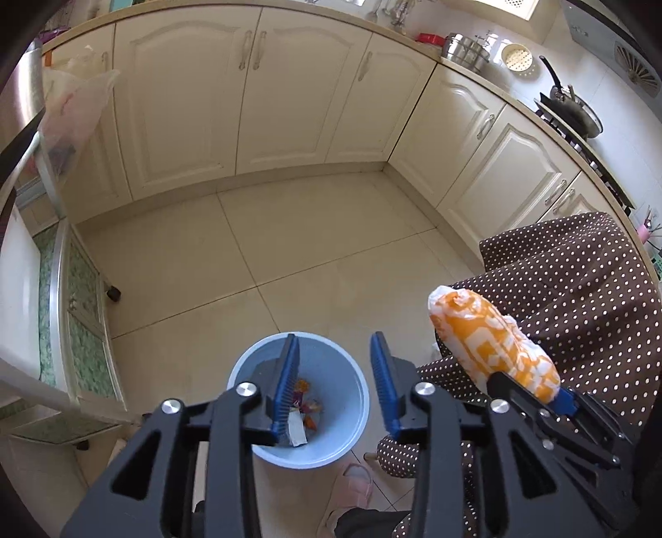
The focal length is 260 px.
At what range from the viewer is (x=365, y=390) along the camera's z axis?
0.415m

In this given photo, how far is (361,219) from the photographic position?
1.077m

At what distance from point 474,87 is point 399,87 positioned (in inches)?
13.60

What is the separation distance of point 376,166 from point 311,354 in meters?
1.172

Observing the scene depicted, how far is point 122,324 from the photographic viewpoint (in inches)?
21.51

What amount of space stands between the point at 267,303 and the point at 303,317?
0.115m

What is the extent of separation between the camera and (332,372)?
0.494m

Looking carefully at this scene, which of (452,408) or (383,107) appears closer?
(452,408)

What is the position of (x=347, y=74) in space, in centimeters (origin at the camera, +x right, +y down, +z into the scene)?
(5.7, -75.6, 73.4)

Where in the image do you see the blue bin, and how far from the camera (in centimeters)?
[299, 400], 56.6 centimeters

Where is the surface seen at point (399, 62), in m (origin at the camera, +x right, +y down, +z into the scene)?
(0.278, -0.893, 0.755)

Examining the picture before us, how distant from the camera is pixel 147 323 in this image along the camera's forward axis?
579 mm

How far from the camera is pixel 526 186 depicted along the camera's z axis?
751 mm

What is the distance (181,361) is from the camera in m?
0.564

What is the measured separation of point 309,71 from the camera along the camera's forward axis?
66.1 cm

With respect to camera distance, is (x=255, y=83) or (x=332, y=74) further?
(x=332, y=74)

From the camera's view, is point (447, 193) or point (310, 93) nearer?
point (310, 93)

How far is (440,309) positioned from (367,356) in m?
0.635
